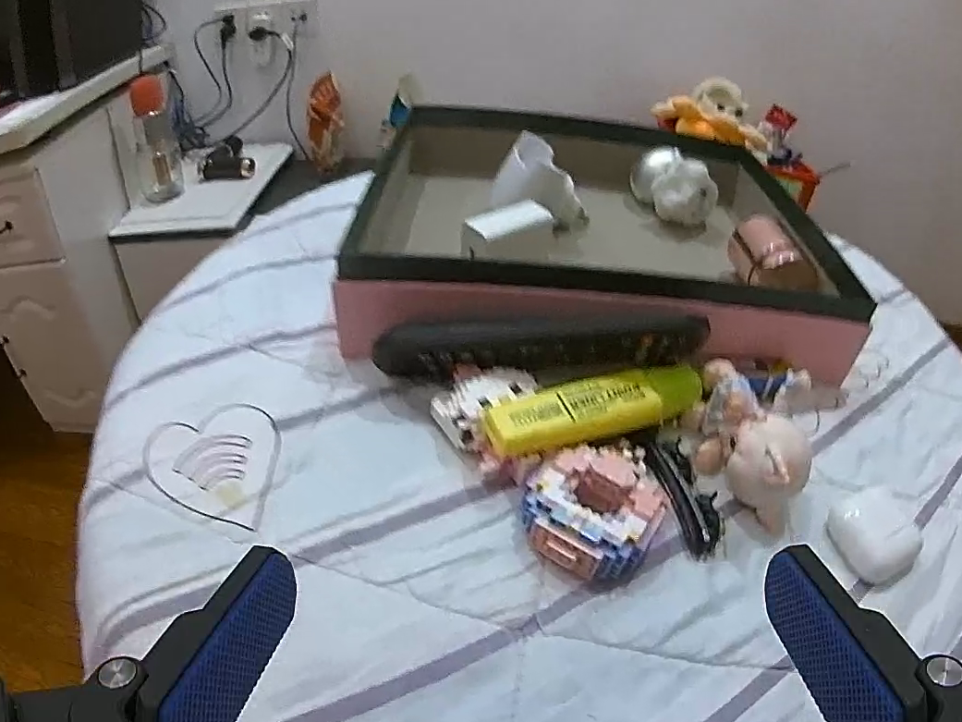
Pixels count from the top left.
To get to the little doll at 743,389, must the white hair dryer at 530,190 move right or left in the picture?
right
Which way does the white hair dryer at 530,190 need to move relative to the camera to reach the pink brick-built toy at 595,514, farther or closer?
closer
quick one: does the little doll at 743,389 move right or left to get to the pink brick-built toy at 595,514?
left
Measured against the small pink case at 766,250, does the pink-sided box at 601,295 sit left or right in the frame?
left
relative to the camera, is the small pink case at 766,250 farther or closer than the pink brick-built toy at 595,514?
farther
